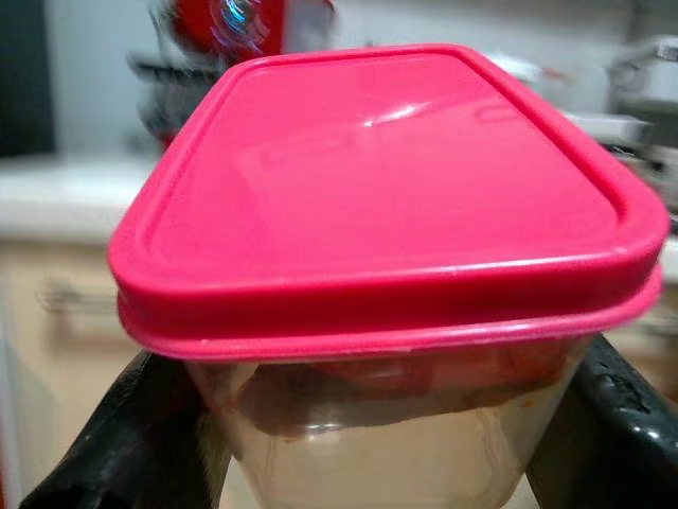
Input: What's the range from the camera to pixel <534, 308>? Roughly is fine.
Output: I'd say 5 centimetres.
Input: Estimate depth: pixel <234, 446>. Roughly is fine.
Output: Looks like 7 centimetres.
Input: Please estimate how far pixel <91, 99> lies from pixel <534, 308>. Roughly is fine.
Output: roughly 100 centimetres
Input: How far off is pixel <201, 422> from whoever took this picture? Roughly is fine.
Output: Close to 7 centimetres.
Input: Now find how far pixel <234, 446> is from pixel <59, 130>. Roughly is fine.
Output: Estimated: 91 centimetres.
